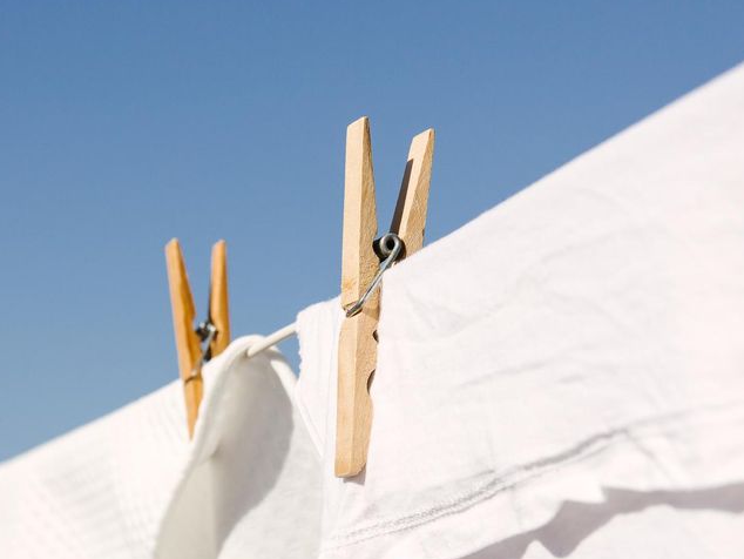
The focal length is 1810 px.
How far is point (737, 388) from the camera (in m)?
0.28
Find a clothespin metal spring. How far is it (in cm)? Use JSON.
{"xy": [386, 261], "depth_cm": 36.1}
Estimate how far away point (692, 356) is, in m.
0.29
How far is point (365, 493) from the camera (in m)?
0.35
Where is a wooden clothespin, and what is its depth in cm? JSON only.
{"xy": [365, 282], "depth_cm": 36.2}
